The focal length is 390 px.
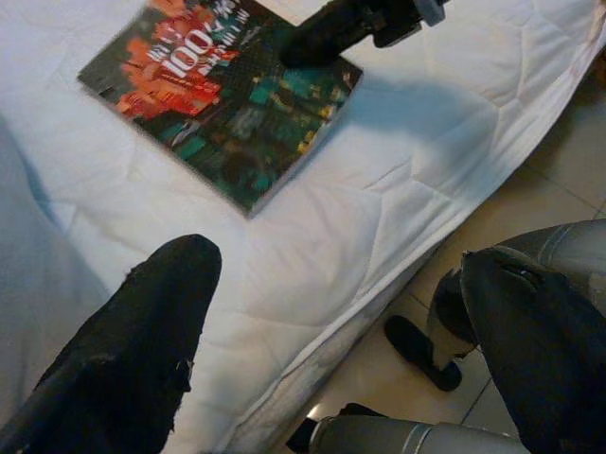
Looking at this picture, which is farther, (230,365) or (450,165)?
(450,165)

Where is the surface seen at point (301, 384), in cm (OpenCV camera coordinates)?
(-0.4, 14.3, 35.2)

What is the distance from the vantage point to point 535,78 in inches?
18.17

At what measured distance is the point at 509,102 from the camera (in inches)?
17.09

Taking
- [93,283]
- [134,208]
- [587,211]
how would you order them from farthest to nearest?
[587,211]
[134,208]
[93,283]

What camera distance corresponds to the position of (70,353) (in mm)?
60

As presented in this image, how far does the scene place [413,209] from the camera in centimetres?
35.8

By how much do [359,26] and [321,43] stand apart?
0.126 feet

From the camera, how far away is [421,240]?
36.5 centimetres

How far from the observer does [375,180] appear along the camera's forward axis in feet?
1.132

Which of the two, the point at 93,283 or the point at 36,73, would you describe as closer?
the point at 93,283

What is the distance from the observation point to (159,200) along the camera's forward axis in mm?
304

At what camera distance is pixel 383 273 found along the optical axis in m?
0.350

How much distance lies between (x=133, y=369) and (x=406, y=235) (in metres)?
0.318

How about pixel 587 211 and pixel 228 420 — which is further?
pixel 587 211

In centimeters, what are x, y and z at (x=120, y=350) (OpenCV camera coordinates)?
(-2.9, 1.9, 6.0)

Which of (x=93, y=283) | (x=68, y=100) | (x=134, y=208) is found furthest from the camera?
(x=68, y=100)

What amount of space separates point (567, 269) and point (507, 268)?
0.320 metres

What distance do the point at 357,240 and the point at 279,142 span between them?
0.105 metres

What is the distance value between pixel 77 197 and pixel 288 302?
0.599ft

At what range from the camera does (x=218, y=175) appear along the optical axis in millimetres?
313

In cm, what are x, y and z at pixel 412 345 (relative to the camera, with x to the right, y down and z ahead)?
(23.8, 26.7, 86.8)

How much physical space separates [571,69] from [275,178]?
40.7 cm
